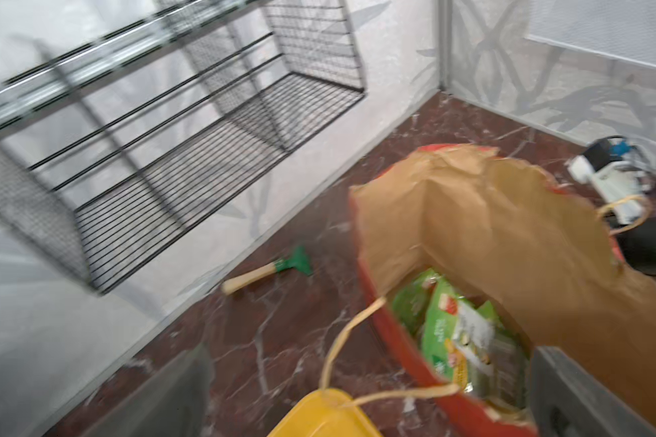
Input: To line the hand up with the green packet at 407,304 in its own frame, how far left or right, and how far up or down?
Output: Move the gripper 2.4in right and 11.7in down.
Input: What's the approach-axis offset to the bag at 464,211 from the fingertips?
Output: Roughly 11.6in ahead of the tips.
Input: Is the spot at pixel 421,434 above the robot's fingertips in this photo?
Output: No.
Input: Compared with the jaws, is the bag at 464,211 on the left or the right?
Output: Going by the photo, right.
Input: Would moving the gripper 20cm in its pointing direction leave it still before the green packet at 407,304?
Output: yes
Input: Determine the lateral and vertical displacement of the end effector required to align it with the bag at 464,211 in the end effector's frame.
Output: Shift 4.8in right and 5.5in down.
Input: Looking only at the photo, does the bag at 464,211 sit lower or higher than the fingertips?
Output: The bag at 464,211 is higher in the photo.
